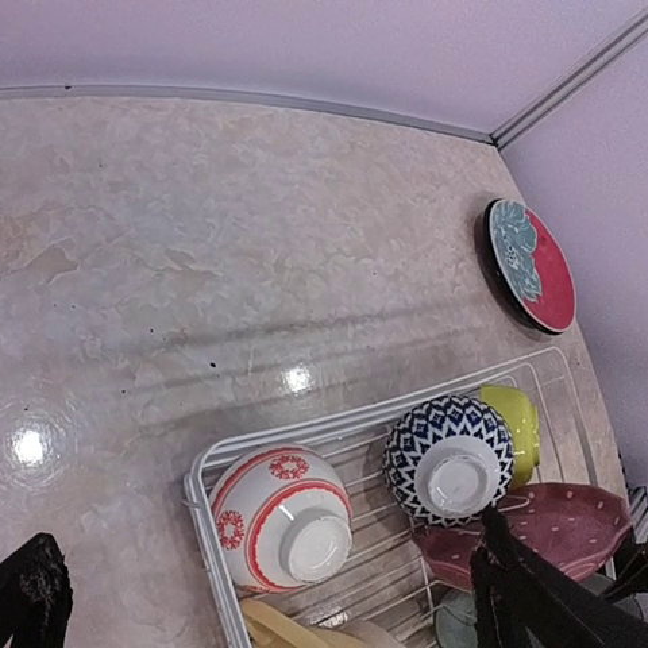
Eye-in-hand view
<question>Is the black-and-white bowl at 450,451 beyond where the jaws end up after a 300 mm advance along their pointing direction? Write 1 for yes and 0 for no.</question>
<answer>0</answer>
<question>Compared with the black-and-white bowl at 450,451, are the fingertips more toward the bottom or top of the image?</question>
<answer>The fingertips are closer to the bottom edge than the black-and-white bowl at 450,451.</answer>
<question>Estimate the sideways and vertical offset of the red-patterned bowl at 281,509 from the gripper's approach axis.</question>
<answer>The sideways and vertical offset from the gripper's axis to the red-patterned bowl at 281,509 is 1.3 cm to the right and 13.6 cm down.</answer>
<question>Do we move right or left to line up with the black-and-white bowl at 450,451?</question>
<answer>Confirmed: right.</answer>
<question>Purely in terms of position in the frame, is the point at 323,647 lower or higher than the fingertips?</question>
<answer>In the frame, the point at 323,647 appears lower than the fingertips.</answer>
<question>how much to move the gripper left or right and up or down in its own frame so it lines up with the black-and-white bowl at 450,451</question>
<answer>It's 14.1 cm to the right and 14.1 cm down in the gripper's frame.</answer>
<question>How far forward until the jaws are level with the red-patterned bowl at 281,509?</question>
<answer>13.7 cm or so.</answer>
